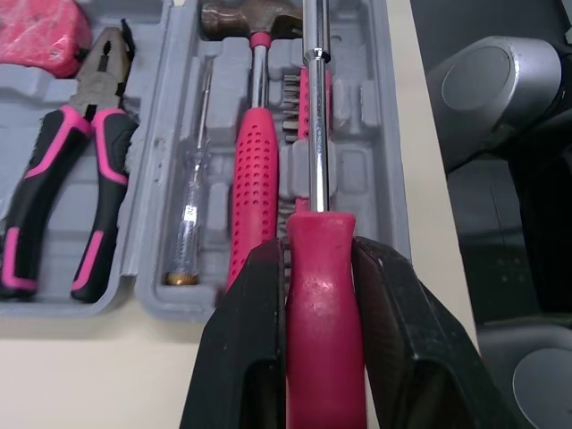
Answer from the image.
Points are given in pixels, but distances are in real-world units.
### How far is point (235, 44) to point (195, 34)?
My estimate is 1.0 inches.

### Quick one: point (218, 266) or point (382, 26), which is farther out from the camera?
Point (382, 26) is further.

### Any idea how far point (200, 319) is from point (371, 19)?
About 7.6 inches, straight-line.

### From this vantage point, how far off is point (371, 19)?
It's roughly 8.3 inches from the lens.

### what depth is point (208, 329) at
It's about 2.5 inches away.

